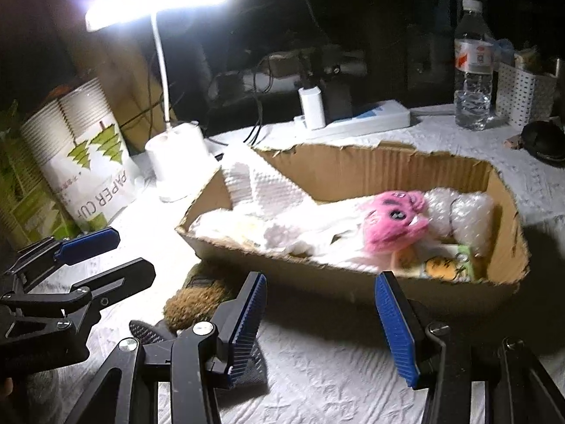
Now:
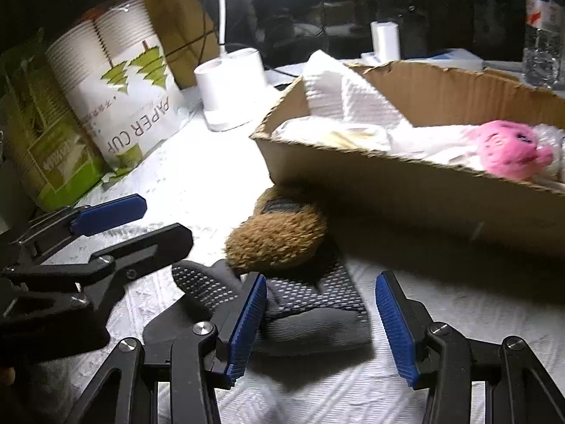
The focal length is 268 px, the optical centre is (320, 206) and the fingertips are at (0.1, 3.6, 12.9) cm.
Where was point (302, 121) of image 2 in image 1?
[212, 214]
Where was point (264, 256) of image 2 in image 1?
[187, 319]
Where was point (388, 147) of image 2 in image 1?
[266, 240]
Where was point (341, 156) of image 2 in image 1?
[229, 251]
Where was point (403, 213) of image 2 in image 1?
[291, 286]
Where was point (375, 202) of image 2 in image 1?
[268, 278]
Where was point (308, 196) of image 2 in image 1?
[219, 273]
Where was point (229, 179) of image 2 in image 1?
[173, 250]
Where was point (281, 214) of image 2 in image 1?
[198, 288]
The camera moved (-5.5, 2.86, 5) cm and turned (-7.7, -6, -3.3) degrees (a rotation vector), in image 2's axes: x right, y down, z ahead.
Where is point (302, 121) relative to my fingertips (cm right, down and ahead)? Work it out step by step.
Same point in image 1: (212, 214)
Lens distortion: too large to triangulate
Depth by eye ≈ 16.4 cm
Right of the camera ≈ -1.2 cm
Down from the camera ≈ -5.4 cm
From the fingertips = (right, down, depth) - fingertips = (-1.2, -5.4, 16.4) - (0.1, 3.6, 12.9) = (-1.3, -9.0, 3.5) cm
Between the fingers? no
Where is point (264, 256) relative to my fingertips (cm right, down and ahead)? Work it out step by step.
Same point in image 1: (187, 319)
Lens distortion: too large to triangulate
Depth by eye ≈ 13.8 cm
Right of the camera = (x - centre x) × depth / focal length = (264 - 320) × 13.8 / 268 = -2.9 cm
Down from the camera = (y - centre y) × depth / focal length = (256 - 206) × 13.8 / 268 = 2.6 cm
From the fingertips = (right, down, depth) - fingertips = (-2.9, 2.6, 13.8) - (0.1, 3.6, 12.9) = (-3.0, -1.0, 0.9) cm
Between the fingers? maybe
